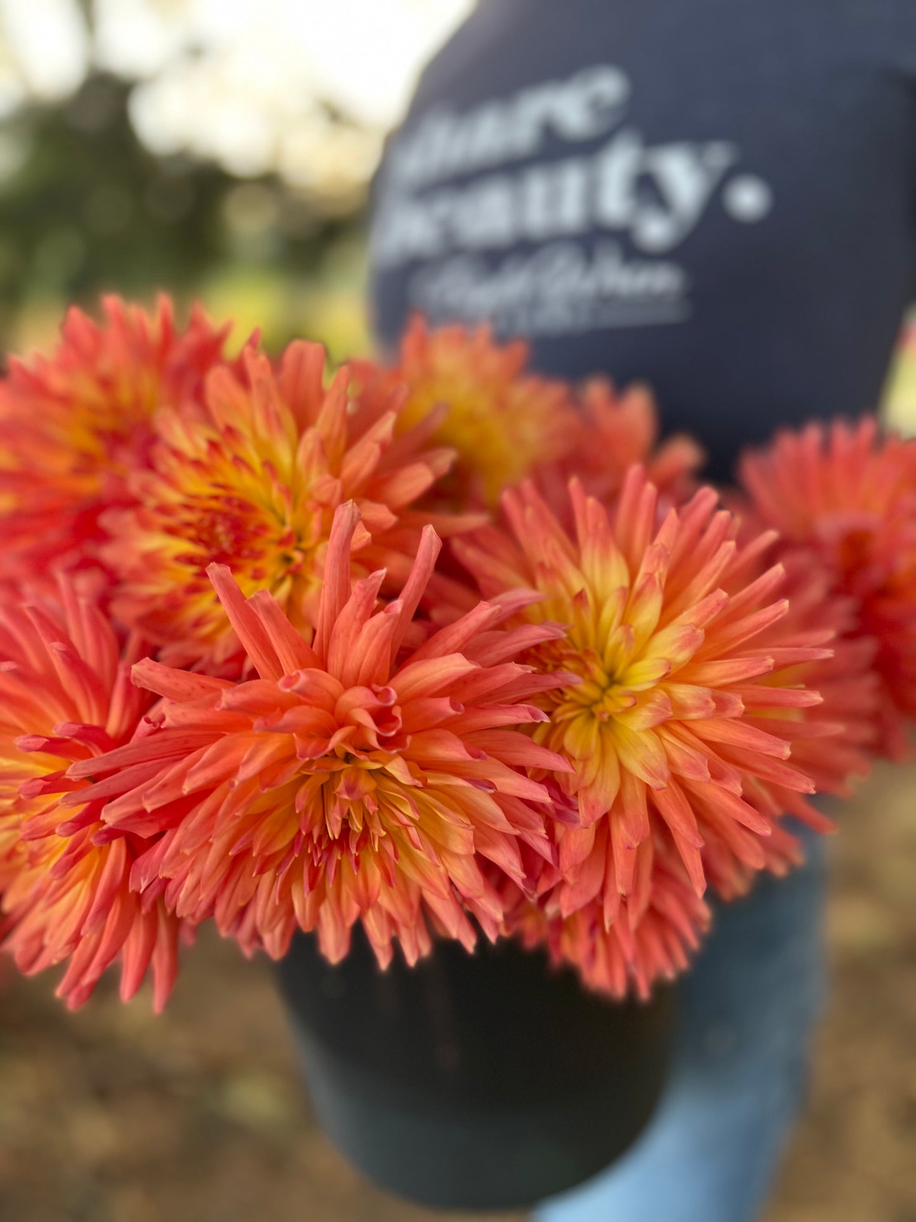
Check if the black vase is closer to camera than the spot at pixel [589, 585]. no
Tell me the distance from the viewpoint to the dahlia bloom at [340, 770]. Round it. approx. 0.43m
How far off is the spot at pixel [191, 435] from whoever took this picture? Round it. approx. 0.49m
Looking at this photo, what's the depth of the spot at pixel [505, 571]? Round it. approx. 0.46m
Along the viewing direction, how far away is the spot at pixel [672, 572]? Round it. approx. 0.45m
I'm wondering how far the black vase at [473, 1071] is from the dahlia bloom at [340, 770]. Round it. approx. 0.25m
